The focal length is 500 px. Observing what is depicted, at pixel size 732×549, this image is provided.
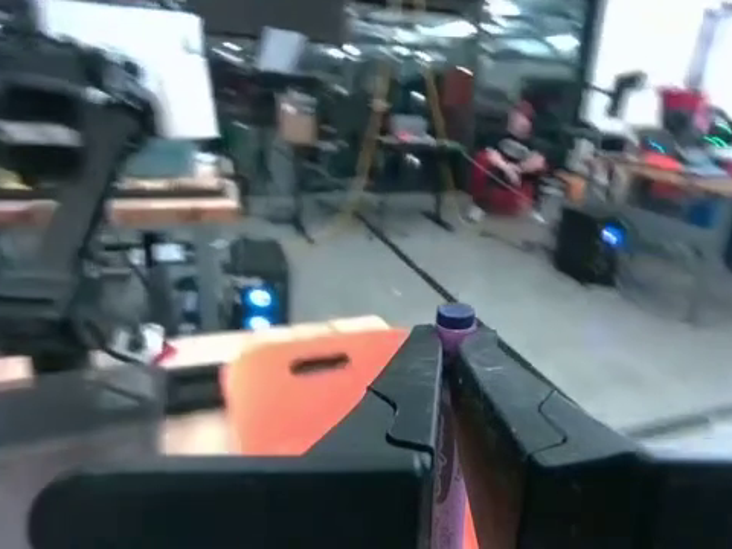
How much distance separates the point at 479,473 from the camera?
8.0cm

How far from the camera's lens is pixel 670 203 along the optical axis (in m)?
3.090

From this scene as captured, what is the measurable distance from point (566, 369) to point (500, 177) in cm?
250.7

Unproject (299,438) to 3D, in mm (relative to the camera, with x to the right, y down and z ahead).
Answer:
(-65, 163, 499)

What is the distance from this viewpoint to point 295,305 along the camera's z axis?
2.926 meters

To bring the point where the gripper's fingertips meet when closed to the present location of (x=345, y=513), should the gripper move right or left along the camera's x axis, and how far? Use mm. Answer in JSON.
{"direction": "left", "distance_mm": 21}

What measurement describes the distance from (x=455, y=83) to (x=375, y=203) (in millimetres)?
1260

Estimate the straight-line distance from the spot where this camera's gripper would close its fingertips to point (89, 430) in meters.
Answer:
0.544

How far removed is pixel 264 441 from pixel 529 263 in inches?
146.39

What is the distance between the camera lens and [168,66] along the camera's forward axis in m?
1.633

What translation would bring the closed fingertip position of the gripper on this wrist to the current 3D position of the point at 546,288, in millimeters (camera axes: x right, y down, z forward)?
(1239, 82, 3249)

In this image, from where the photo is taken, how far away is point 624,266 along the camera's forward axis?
349.9cm

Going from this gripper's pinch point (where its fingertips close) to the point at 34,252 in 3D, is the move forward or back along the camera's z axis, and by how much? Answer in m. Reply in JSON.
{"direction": "forward", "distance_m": 0.413}

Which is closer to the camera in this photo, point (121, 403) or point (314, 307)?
point (121, 403)

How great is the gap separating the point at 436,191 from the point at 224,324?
2.933m

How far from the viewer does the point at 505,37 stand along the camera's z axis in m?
4.267

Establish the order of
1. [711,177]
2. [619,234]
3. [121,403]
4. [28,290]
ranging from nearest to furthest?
[28,290]
[121,403]
[711,177]
[619,234]

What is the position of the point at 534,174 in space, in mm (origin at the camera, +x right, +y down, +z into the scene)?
(1524, -902, 4362)

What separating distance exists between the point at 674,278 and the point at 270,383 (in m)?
3.929

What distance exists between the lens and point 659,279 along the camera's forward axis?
11.616 feet

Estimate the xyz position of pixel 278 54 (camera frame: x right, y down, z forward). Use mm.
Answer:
(-661, -1683, 3838)

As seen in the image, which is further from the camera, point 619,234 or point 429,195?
point 429,195

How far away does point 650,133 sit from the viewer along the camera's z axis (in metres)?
3.149

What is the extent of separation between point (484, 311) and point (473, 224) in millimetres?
2063

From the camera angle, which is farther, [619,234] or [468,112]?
[468,112]

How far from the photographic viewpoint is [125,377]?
23.05 inches

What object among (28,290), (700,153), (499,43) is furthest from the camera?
(499,43)
